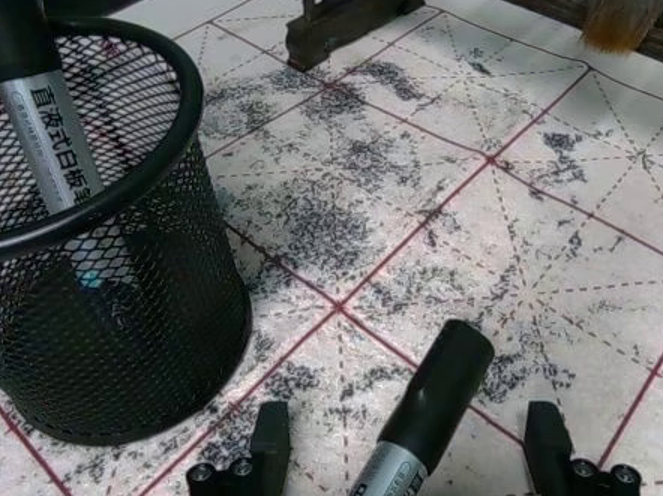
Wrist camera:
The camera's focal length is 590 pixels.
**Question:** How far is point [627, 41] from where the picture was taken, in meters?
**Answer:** 0.211 meters.

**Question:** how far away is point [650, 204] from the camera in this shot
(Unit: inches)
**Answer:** 9.5 inches.

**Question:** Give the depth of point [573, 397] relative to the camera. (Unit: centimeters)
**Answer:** 19.0 centimeters.

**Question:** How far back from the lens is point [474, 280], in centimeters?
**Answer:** 22.3 centimeters.

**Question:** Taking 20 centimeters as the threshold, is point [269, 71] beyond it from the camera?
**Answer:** Yes.

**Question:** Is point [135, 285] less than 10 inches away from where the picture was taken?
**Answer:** Yes.

